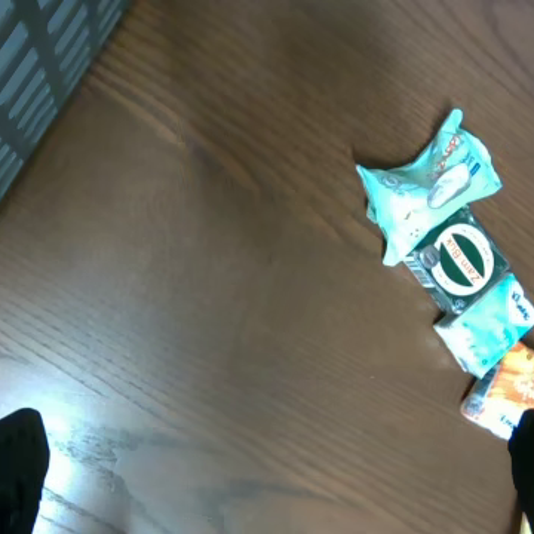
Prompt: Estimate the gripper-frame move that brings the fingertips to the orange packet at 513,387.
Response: Right 19.1cm, down 18.2cm, forward 23.1cm.

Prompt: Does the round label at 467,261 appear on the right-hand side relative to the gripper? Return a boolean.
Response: true

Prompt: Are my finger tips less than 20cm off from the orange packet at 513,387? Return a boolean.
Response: false

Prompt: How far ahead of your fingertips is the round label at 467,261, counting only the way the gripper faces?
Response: Roughly 27.0cm.

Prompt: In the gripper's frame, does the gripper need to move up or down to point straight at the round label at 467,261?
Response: Down.

